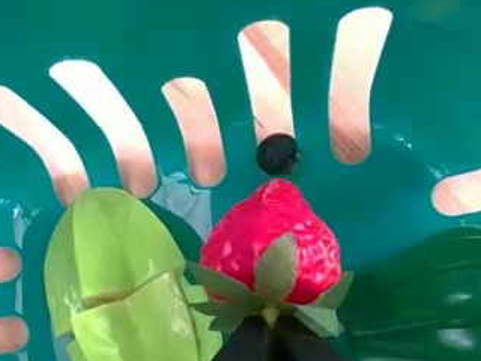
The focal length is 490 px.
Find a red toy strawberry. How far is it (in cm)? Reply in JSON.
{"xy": [271, 276], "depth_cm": 10.6}
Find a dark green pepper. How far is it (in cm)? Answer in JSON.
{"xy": [445, 310], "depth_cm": 13.2}
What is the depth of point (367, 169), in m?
0.169
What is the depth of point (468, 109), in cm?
13.7
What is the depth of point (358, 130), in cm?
16.6
